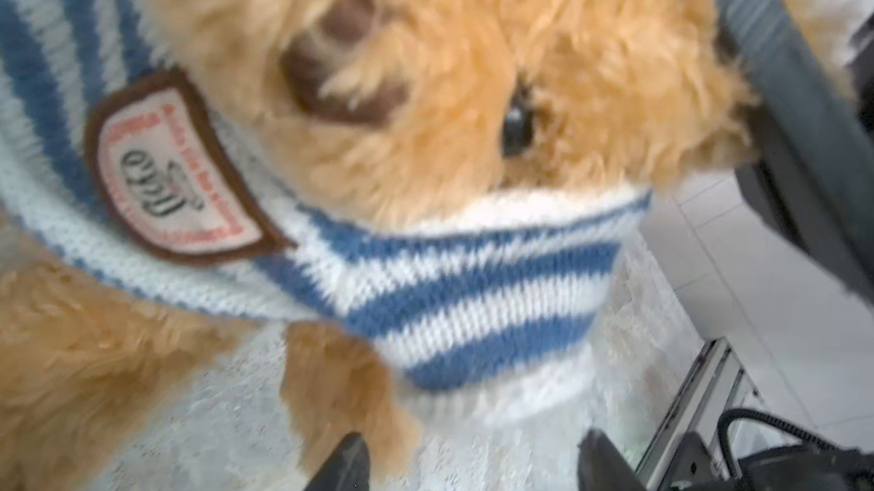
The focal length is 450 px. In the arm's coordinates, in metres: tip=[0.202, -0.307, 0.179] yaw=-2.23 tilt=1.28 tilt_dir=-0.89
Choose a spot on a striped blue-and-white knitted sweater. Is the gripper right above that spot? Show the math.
Striped blue-and-white knitted sweater: pixel (474, 296)
Spot straight below the gripper: (467, 457)
Offset right in the picture ≈ -0.018 m
Offset up in the picture ≈ 0.018 m
Picture right, in the arm's axes = (cos(yaw), sin(yaw)) = (cos(-2.23), sin(-2.23)) = (-0.612, -0.790)
Picture up, in the arm's axes = (-sin(yaw), cos(yaw)) = (0.790, -0.612)
Move = offset right × picture right + offset up × picture up = -0.018 × (-0.612, -0.790) + 0.018 × (0.790, -0.612) = (0.025, 0.003) m
New position = tip + move = (0.202, -0.307) + (0.025, 0.003) = (0.227, -0.304) m
Distance to move = √(0.025² + 0.003²) = 0.025 m
Lined up (within 0.02 m)? 0.025 ≥ 0.02, so no
